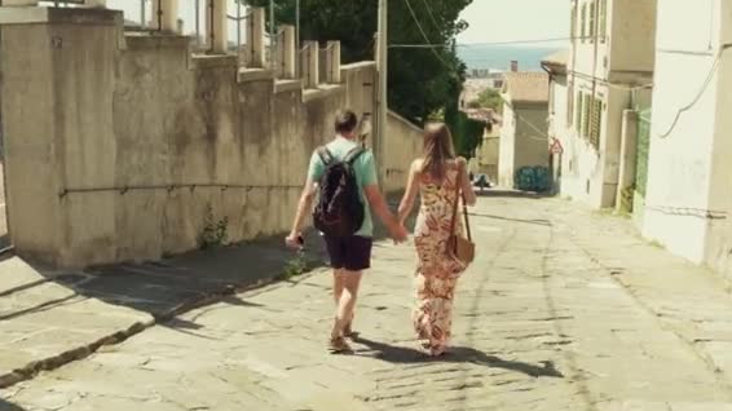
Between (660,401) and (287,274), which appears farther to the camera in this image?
(287,274)

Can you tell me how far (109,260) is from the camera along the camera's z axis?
909cm

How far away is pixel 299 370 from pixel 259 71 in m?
7.14

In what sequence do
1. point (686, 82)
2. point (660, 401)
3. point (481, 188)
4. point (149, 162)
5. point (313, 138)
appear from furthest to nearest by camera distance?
point (481, 188), point (313, 138), point (686, 82), point (149, 162), point (660, 401)

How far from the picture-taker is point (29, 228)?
844cm

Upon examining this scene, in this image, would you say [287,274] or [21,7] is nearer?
[21,7]

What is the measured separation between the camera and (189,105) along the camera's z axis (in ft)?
35.0

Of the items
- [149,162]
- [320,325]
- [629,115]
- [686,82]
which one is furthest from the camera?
[629,115]

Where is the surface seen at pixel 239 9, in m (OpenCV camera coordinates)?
(-1.69, -2.62, 13.93)

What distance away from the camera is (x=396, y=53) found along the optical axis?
94.7ft

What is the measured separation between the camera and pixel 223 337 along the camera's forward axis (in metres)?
7.08

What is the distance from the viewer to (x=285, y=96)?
47.1 feet

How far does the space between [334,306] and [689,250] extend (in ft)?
19.6

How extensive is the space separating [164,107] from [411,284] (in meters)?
2.94

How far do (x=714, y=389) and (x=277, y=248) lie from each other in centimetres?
698

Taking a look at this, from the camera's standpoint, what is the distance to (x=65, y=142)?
8.52 metres

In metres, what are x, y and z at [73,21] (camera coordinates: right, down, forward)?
(-2.39, -1.50, 8.50)

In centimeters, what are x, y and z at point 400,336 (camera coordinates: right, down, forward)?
(25, 94, 747)

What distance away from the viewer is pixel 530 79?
58.4m

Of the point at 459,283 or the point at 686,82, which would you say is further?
the point at 686,82

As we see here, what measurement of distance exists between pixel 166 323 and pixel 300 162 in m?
8.14

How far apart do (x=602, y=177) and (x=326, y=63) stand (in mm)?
11796

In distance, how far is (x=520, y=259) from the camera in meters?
13.8
